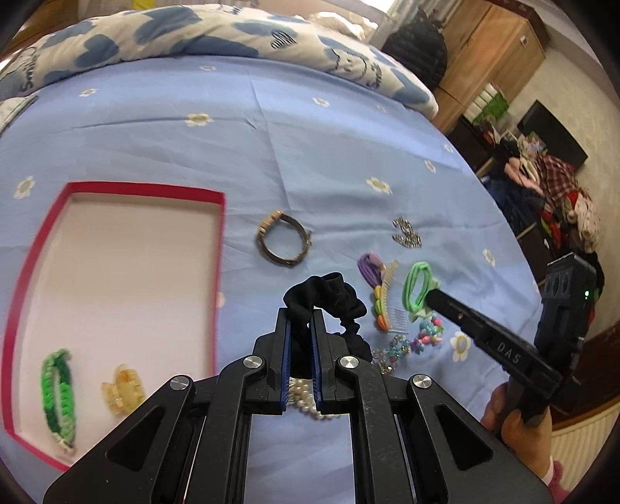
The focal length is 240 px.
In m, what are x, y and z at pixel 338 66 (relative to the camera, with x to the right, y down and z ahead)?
(0.139, -0.672, 0.651)

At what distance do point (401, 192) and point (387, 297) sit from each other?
242mm

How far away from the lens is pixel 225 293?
21.1cm

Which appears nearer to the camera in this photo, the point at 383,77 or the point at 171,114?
the point at 171,114

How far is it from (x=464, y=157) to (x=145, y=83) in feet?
7.164

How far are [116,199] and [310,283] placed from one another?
0.245 m

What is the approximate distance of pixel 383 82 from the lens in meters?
0.740

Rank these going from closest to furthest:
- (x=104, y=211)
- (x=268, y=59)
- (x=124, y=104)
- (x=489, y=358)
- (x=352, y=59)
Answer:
(x=104, y=211), (x=489, y=358), (x=124, y=104), (x=268, y=59), (x=352, y=59)

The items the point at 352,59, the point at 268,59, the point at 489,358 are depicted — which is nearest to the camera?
the point at 489,358

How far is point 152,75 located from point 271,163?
454 mm

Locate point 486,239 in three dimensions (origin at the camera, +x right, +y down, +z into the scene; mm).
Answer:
(477, -40, 473)

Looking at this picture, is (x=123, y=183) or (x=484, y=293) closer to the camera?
(x=123, y=183)

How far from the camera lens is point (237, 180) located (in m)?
0.289

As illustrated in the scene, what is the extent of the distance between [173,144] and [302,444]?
0.390m

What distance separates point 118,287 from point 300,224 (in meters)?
0.209

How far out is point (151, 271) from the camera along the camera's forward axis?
194 mm

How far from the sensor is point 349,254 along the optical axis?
0.290m

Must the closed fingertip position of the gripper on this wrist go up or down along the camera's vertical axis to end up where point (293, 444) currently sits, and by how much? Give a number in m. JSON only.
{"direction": "down", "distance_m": 0.120}

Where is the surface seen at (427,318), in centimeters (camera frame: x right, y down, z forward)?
(16.3, 8.0, 26.7)

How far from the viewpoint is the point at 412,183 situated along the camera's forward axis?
459 mm

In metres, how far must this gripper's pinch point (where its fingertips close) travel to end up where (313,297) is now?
0.014

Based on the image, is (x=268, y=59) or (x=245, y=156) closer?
(x=245, y=156)

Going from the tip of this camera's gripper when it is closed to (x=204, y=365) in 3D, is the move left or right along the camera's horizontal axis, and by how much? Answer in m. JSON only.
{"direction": "left", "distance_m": 0.076}

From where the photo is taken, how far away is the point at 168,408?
0.049 meters

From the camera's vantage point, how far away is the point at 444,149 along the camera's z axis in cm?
73.5

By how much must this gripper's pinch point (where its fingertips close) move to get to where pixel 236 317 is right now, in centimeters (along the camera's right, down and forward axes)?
(-5.6, 2.0, 7.2)

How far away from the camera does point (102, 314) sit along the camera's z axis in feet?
0.505
